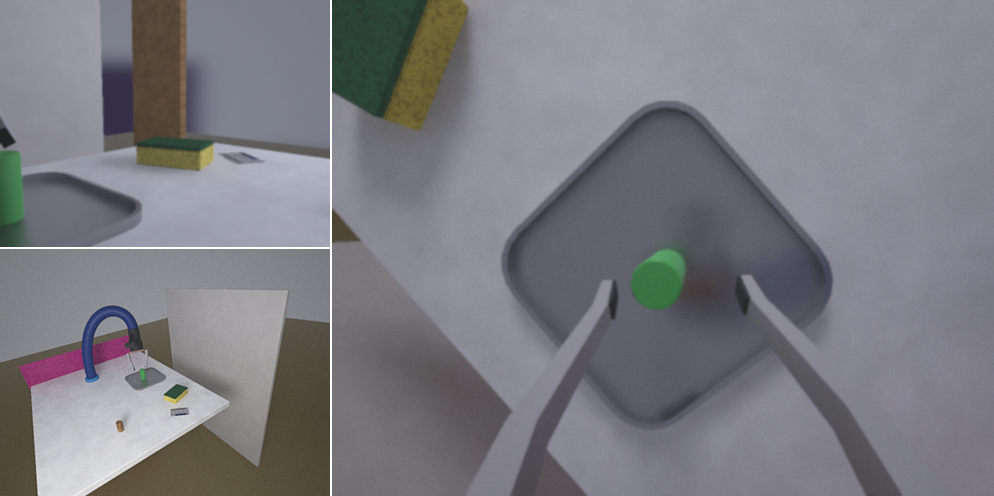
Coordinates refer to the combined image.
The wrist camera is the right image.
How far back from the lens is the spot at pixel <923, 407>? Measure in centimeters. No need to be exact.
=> It's roughly 22cm from the lens.
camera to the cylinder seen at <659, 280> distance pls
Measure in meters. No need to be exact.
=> Close to 0.17m.
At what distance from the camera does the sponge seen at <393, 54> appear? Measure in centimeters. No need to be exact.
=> The camera is 21cm from the sponge seen at <393, 54>.
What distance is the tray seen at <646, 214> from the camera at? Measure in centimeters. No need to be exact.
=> Around 23cm.
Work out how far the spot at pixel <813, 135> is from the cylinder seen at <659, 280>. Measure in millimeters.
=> The distance is about 164mm.
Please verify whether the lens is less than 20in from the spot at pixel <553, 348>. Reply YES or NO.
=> YES
